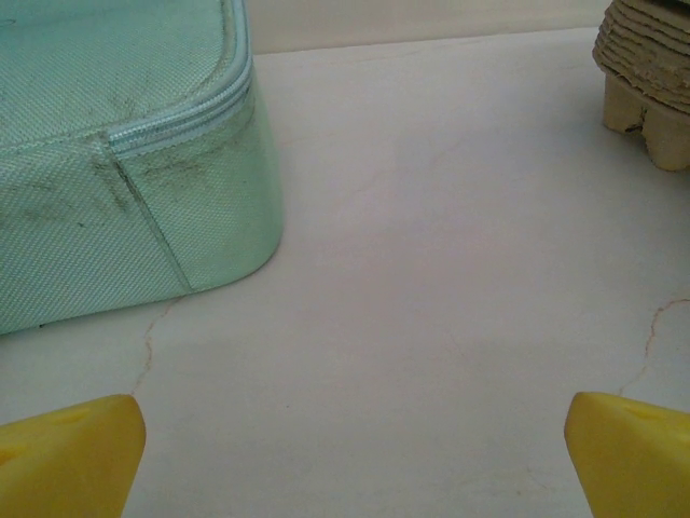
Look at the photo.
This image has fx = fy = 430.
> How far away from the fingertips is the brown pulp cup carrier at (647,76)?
Measured from the fingertips, the brown pulp cup carrier at (647,76) is 0.226 metres away.
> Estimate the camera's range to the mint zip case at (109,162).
The scene depth at the mint zip case at (109,162) is 0.141 metres.
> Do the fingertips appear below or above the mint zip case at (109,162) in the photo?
The fingertips appear below the mint zip case at (109,162) in the photo.
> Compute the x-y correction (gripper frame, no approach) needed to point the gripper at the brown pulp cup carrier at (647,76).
Aligning the claw with the brown pulp cup carrier at (647,76) in the gripper frame takes 0.147 metres to the right and 0.063 metres up.
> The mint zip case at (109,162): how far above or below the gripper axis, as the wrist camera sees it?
According to the wrist camera, the mint zip case at (109,162) sits relative to the claw's center line at 0.040 metres up.
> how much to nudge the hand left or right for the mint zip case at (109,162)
To line the gripper up with the mint zip case at (109,162), it needs to move 0.081 metres to the left.
